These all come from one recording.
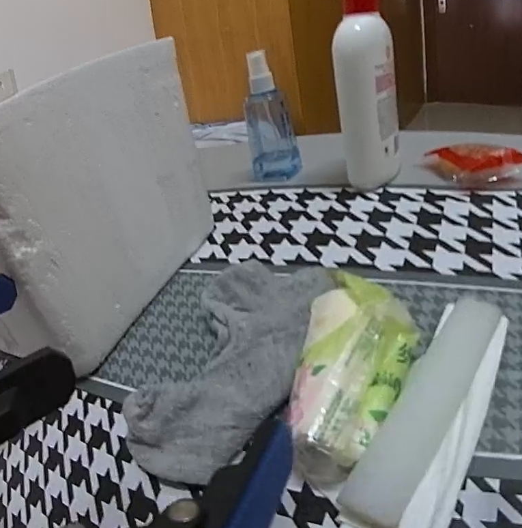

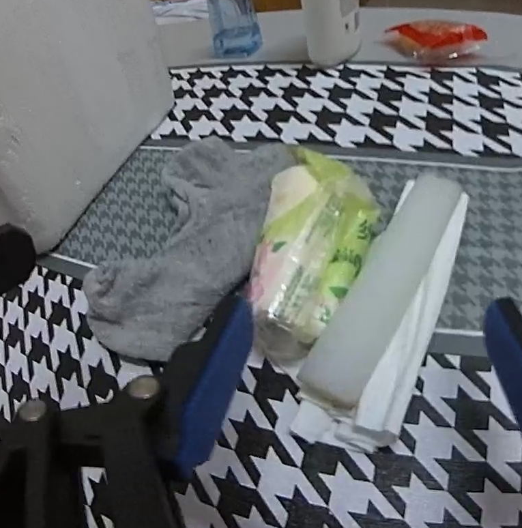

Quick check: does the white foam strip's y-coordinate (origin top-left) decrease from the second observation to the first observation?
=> no
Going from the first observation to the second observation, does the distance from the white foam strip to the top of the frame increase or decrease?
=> decrease
